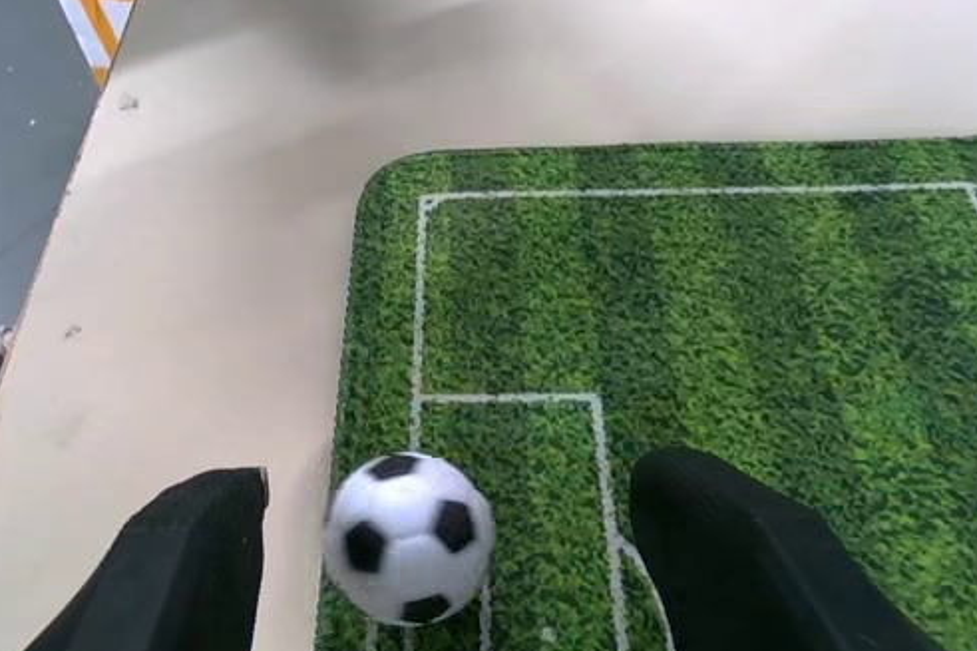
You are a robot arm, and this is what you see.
Question: What's the soccer ball's width?
Answer: 0.022 meters

